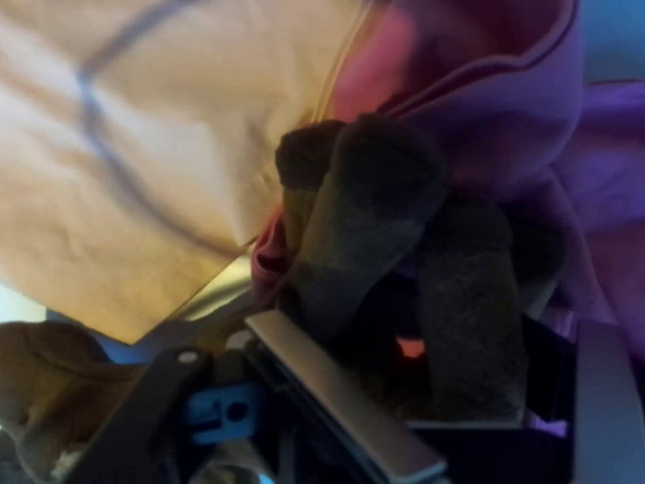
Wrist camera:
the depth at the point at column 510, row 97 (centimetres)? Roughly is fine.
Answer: 13 cm
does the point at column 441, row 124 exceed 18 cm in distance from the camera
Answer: no
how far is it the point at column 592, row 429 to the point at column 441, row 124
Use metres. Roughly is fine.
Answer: 0.09 m
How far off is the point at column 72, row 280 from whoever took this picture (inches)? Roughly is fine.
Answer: 8 in
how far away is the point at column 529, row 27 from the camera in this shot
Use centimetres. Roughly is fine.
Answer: 14 cm
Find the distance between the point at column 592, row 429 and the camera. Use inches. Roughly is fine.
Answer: 3 in
